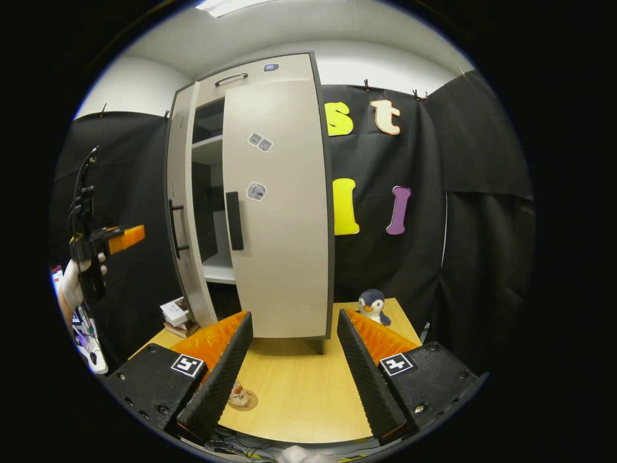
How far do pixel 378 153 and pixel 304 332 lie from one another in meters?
0.945

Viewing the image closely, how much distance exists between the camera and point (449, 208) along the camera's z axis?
848mm

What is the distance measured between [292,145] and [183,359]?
45.5 centimetres

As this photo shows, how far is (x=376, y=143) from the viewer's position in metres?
0.852

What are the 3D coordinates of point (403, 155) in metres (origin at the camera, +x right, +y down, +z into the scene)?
(0.510, -0.466, 0.849)

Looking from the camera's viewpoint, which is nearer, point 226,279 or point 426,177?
point 226,279

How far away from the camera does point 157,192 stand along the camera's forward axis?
85.0 centimetres

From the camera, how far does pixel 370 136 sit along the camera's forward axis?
2.773ft

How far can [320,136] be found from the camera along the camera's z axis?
40.7cm

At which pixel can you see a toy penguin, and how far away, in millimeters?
[373,306], 525 millimeters

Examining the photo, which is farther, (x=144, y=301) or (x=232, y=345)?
(x=144, y=301)

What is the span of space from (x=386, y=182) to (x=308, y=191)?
635mm

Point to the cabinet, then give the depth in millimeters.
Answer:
(264, 193), 416 millimeters

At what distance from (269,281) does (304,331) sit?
209 mm

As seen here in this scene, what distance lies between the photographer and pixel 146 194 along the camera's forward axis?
31.08 inches

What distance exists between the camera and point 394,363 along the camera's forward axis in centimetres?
6.3

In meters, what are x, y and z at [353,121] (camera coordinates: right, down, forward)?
(0.255, -0.666, 0.833)

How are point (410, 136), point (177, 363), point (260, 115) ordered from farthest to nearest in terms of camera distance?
point (410, 136), point (260, 115), point (177, 363)

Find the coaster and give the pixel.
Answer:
(250, 404)

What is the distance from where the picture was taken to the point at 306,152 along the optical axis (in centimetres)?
41.0
